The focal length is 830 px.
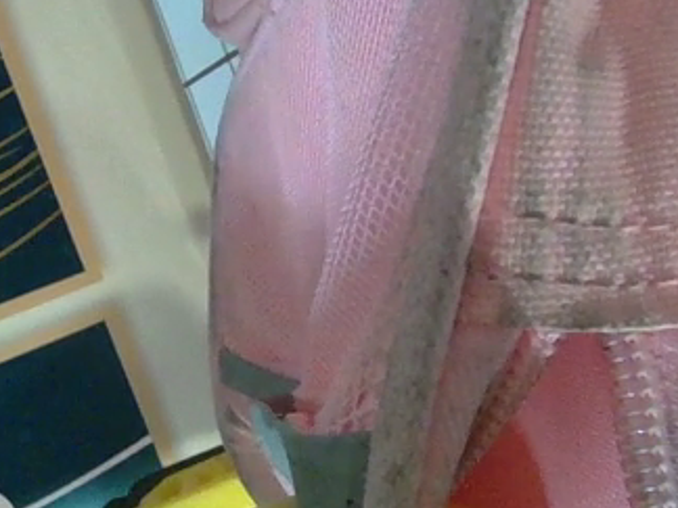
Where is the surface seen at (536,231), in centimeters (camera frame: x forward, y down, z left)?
(7.8, -0.2, -1.9)

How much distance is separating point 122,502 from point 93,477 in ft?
1.435

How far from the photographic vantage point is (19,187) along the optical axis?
2.111 ft

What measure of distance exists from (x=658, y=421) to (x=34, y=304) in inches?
24.51

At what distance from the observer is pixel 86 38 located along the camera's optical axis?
25.94 inches

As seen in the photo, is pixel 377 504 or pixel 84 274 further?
pixel 84 274

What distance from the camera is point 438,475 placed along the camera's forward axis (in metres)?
0.073

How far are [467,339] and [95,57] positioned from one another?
645mm

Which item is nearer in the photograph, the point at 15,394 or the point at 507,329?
the point at 507,329

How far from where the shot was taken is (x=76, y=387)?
667mm

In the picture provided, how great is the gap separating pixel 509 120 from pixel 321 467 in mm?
36

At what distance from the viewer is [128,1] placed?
0.669 metres

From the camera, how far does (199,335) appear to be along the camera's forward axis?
2.318ft

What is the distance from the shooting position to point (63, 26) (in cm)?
65.2

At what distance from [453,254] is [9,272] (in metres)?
0.629

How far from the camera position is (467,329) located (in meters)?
0.075

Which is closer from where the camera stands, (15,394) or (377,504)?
(377,504)

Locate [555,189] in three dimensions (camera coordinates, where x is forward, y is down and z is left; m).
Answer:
(0.079, -0.006, -0.021)

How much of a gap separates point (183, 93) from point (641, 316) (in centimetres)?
60.8

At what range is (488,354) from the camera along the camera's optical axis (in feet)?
0.250

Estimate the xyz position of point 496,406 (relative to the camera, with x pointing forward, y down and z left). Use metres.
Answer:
(0.079, 0.014, -0.015)
